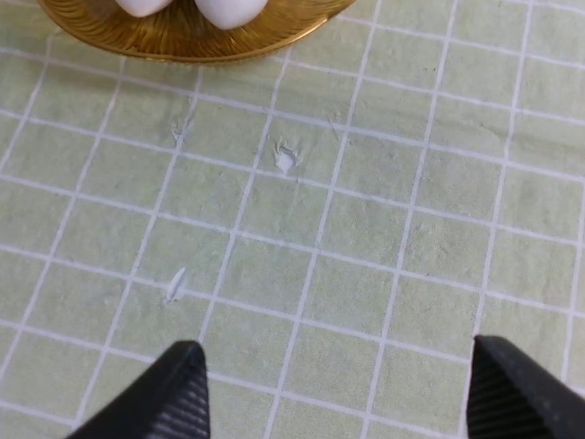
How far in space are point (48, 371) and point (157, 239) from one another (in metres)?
0.090

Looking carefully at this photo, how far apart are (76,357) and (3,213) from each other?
0.098 meters

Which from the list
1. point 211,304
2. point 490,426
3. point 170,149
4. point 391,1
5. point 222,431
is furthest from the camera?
point 391,1

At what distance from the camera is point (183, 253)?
0.358 meters

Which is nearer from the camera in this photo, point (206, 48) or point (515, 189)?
point (515, 189)

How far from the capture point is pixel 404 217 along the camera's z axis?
1.174 feet

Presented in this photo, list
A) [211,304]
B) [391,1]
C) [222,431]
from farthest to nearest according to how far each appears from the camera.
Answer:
[391,1], [211,304], [222,431]

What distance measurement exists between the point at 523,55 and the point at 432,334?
0.190m

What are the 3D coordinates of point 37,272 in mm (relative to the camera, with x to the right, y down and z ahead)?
(-143, 30, 356)

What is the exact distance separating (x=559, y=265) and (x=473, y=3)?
0.181 meters

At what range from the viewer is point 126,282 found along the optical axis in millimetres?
353

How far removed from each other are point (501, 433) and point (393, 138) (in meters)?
0.290

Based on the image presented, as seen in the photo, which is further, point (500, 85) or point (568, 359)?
point (500, 85)

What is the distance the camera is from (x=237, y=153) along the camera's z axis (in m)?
0.377

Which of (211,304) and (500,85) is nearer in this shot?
(211,304)

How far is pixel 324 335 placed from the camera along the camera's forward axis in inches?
13.30

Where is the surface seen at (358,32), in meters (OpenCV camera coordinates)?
(0.043, -0.121, 0.402)

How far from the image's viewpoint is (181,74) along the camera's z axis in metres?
0.396

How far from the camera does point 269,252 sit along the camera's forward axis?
35.5cm

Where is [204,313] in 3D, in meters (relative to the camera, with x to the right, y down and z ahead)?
(-0.048, 0.052, 0.345)

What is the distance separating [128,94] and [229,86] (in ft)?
0.207

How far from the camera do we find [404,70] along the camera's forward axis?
39.1 centimetres

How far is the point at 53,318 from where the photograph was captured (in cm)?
34.7
